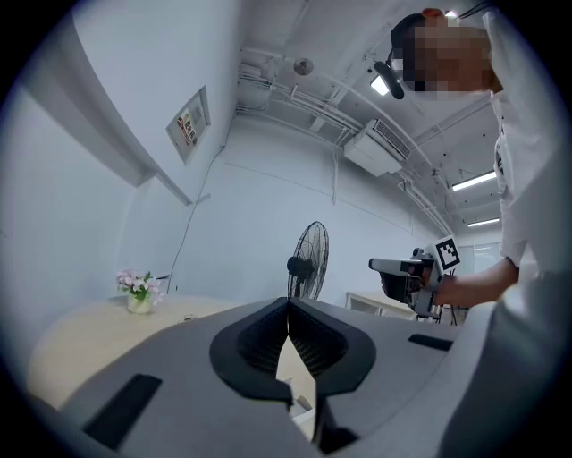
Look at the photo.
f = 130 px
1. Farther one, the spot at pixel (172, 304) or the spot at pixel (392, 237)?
The spot at pixel (392, 237).
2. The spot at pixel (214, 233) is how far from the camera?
155 centimetres.
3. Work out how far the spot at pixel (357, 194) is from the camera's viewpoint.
233 centimetres.
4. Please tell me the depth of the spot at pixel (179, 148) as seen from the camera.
88 centimetres.
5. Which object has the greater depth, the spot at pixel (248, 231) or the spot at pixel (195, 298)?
The spot at pixel (248, 231).
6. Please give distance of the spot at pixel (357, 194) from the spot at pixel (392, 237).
132 centimetres.
